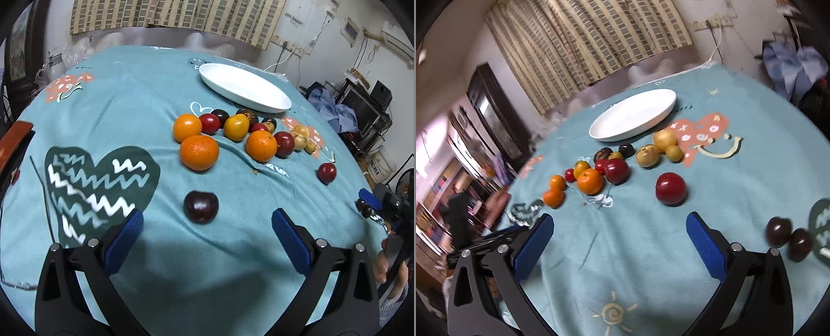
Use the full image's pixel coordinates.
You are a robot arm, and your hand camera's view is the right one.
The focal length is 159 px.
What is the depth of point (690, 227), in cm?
10.4
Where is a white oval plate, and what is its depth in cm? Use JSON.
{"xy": [633, 115], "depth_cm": 44.2}
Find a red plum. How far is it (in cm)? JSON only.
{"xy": [671, 189], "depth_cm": 17.0}
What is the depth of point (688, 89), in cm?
40.3
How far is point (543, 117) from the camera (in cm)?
146.3
